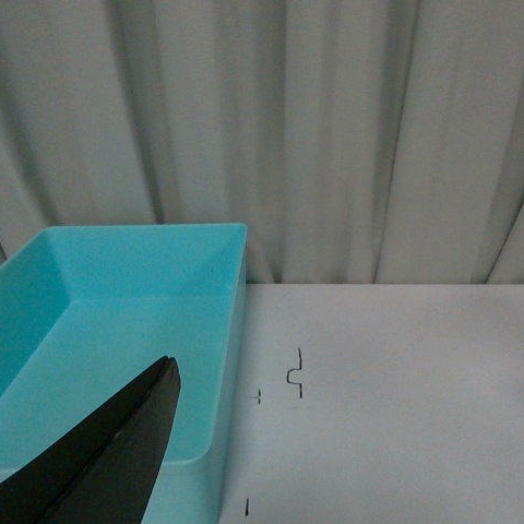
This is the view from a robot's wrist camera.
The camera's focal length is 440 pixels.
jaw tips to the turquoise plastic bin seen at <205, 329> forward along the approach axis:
32.1 cm
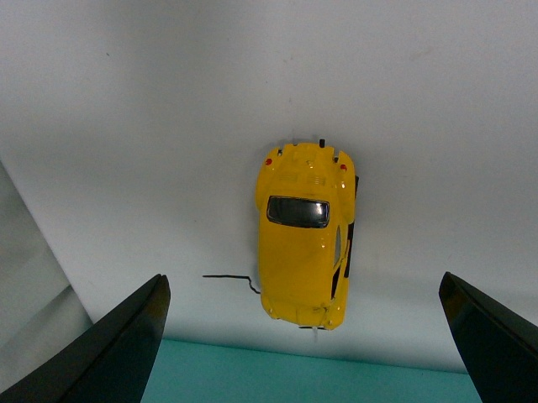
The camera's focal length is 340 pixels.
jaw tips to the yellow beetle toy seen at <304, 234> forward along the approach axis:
3.7 cm
